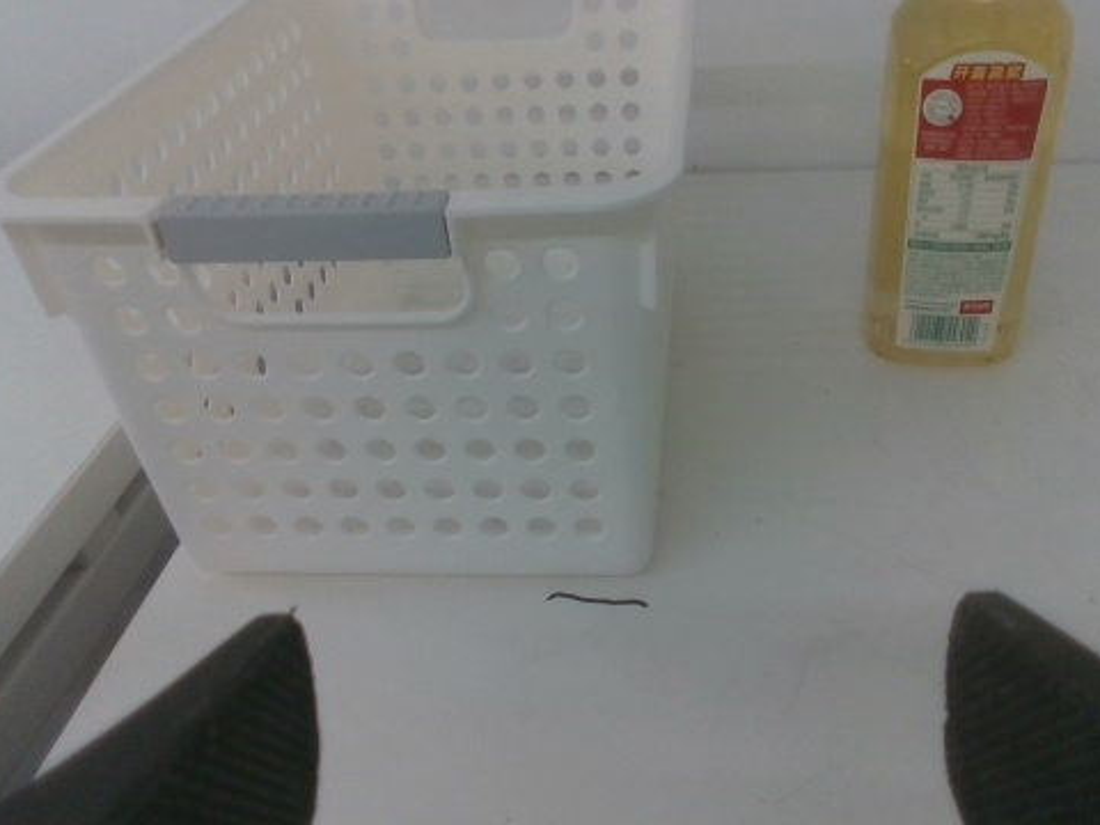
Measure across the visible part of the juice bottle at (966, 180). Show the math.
True size ≈ 5.7 cm
Opposite edges: (878, 171), (1045, 188)
Size in the image = √((1045 - 878)² + (188 - 171)²) = 168 px
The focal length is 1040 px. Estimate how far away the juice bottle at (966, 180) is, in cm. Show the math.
Depth = focal length · true size / size in the image = 1040 · 5.7 / 168 = 35.3 cm
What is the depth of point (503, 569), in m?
0.34
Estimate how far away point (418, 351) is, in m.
0.28
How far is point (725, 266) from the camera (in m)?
0.51
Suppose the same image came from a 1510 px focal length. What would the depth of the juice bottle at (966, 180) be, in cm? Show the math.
Depth = focal length · true size / size in the image = 1510 · 5.7 / 168 = 51.2 cm
